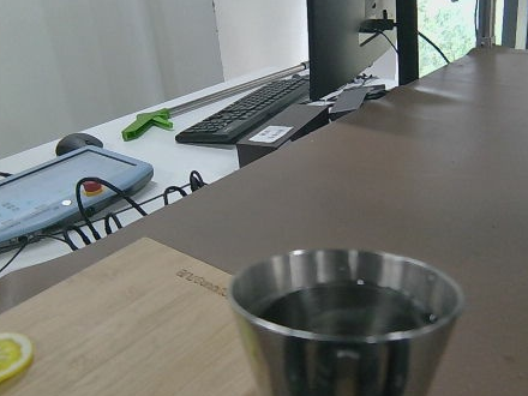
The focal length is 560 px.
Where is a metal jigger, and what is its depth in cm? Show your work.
Location: (343, 353)
Edges: (249, 359), (438, 359)
Apparent size = 438 - 249 = 189 px
True size: about 3.6 cm
Depth = focal length * true size / apparent size = 560 * 3.6 / 189 = 10.7 cm
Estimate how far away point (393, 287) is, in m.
0.126
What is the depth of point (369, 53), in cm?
110.0
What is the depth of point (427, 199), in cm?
63.4
